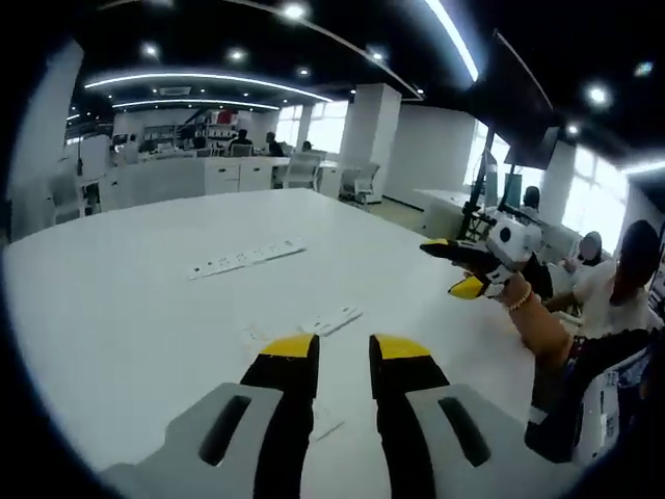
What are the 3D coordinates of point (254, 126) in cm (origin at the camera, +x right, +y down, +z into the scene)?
(-225.1, -318.2, 481.6)

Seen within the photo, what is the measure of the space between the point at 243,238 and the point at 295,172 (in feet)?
7.747

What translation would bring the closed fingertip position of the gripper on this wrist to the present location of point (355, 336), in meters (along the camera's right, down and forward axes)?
(0.018, 0.035, 0.078)

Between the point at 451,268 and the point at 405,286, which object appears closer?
the point at 405,286

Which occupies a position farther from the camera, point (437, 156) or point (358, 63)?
point (437, 156)

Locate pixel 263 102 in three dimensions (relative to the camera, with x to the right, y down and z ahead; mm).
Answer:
(-2097, -3977, 4799)

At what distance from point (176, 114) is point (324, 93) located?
3.985m

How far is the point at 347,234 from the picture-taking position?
47.3cm

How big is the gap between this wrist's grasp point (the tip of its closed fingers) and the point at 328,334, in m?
0.083

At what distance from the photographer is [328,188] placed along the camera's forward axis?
3193 millimetres

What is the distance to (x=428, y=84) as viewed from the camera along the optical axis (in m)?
3.210

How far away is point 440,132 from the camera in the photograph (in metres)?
3.834

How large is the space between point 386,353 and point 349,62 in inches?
181.56

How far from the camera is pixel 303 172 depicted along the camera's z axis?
260.7 cm

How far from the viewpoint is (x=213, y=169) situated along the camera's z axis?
1.900m

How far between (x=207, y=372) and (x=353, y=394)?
0.115 m

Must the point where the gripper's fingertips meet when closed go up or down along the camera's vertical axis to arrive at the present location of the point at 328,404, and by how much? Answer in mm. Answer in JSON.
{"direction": "down", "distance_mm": 62}

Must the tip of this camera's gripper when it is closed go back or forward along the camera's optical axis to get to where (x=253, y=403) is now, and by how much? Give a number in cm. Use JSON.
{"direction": "back", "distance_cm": 6.9}

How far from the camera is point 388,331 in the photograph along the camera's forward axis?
214mm

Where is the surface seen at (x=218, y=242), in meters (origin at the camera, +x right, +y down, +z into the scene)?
(-0.207, -0.009, 0.336)

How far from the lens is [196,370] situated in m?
0.126

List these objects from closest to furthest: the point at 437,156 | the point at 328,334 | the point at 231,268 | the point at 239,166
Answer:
the point at 328,334
the point at 231,268
the point at 239,166
the point at 437,156

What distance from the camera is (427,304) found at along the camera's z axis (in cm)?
27.0

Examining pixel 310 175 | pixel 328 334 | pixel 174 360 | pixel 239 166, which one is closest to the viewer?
pixel 174 360

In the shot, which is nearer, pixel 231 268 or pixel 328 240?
pixel 231 268

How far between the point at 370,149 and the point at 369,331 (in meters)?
4.079

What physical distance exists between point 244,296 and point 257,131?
597.3 centimetres
